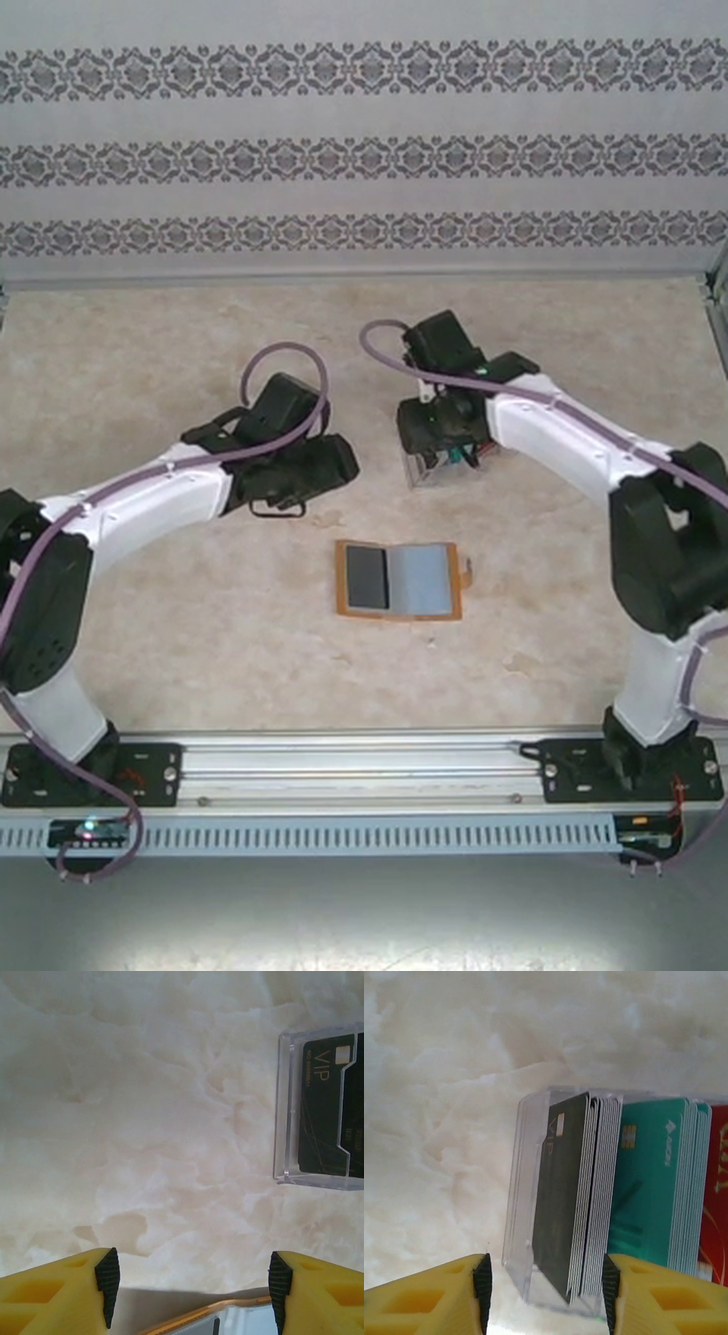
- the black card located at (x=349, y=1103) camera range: 185 millimeters
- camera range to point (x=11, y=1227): 144 millimeters
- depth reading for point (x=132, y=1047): 163 millimeters
